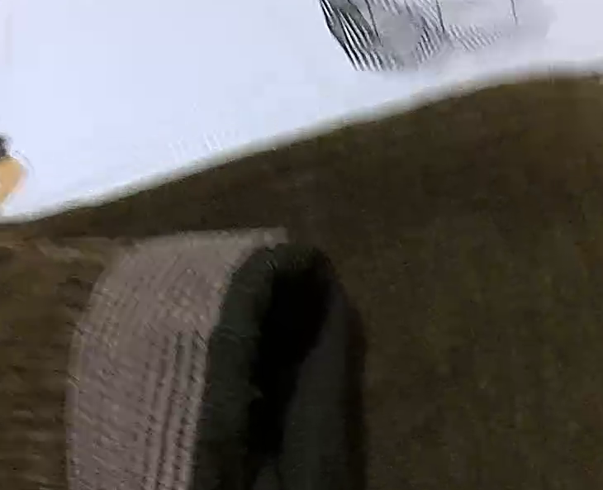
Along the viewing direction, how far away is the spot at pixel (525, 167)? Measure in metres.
About 0.186 metres from the camera.

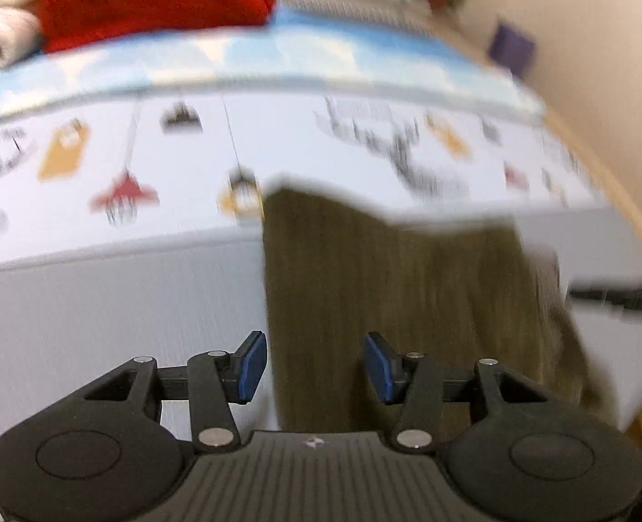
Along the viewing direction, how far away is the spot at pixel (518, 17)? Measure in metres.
About 1.068 metres from the camera.

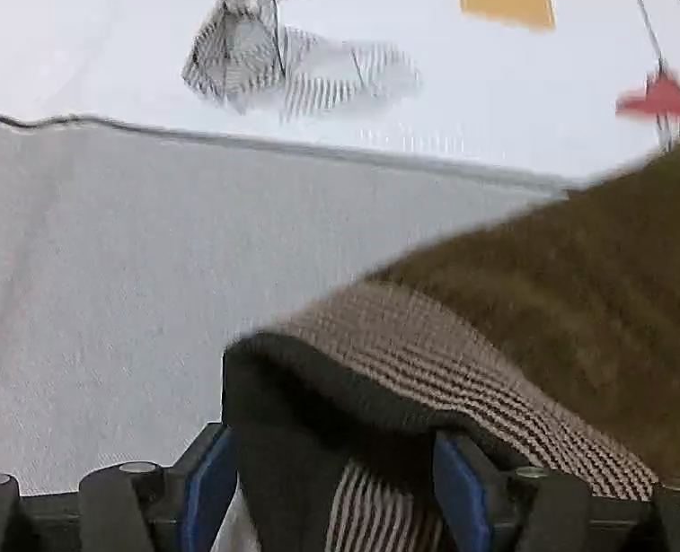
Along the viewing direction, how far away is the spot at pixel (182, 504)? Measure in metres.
About 0.098 metres from the camera.

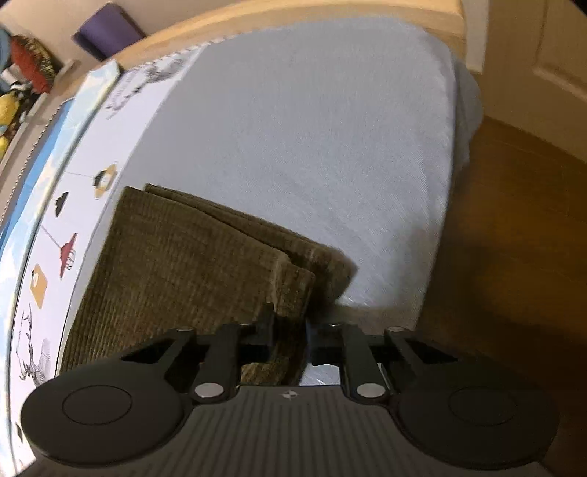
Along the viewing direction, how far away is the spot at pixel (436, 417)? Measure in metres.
About 0.044 metres from the camera.

